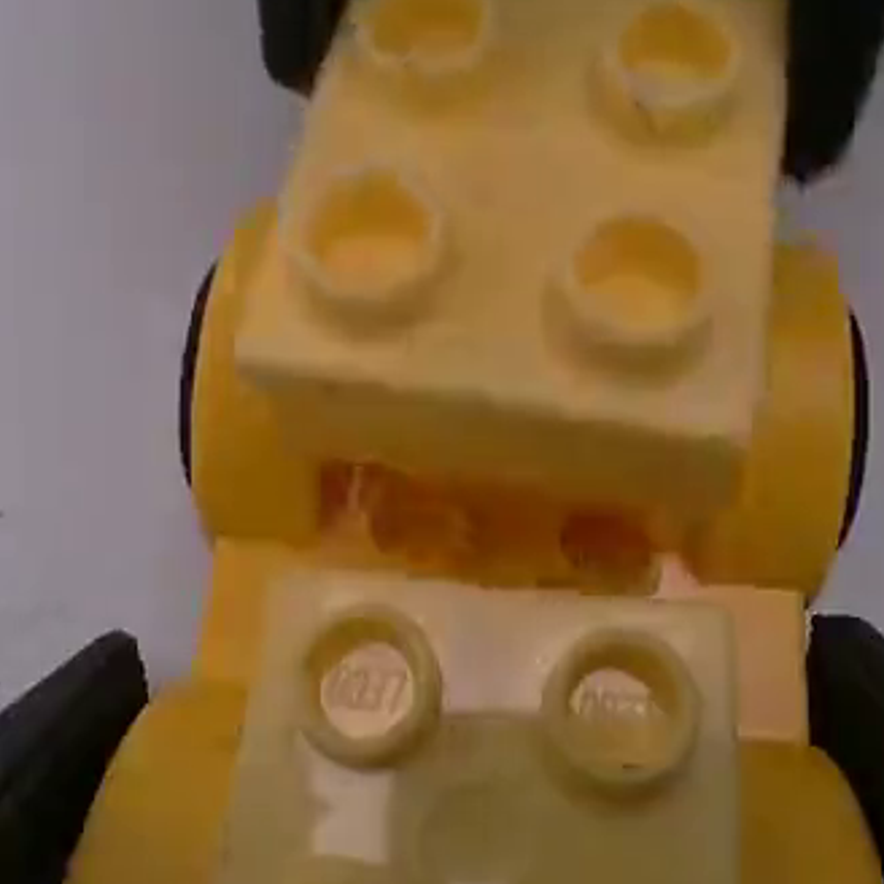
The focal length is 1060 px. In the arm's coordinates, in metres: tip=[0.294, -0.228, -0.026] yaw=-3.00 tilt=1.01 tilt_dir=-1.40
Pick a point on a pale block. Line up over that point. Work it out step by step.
Pale block: pixel (505, 214)
Spot straight below the gripper: (478, 686)
Gap right in the picture ≈ 0.004 m
Gap up in the picture ≈ 0.020 m
Picture right, in the arm's axes = (cos(yaw), sin(yaw)) = (cos(-3.00), sin(-3.00)) = (-0.990, -0.141)
Picture up, in the arm's axes = (-sin(yaw), cos(yaw)) = (0.141, -0.990)
Move = gap right × picture right + gap up × picture up = 0.004 × (-0.990, -0.141) + 0.020 × (0.141, -0.990) = (-0.001, -0.020) m
Target = tip + move = (0.294, -0.228) + (-0.001, -0.020) = (0.293, -0.248) m
Length of the move = √((-0.001)² + (-0.020)²) = 0.02002 m
Lined up already (within 0.02 m)? 0.02002 ≥ 0.02, so no
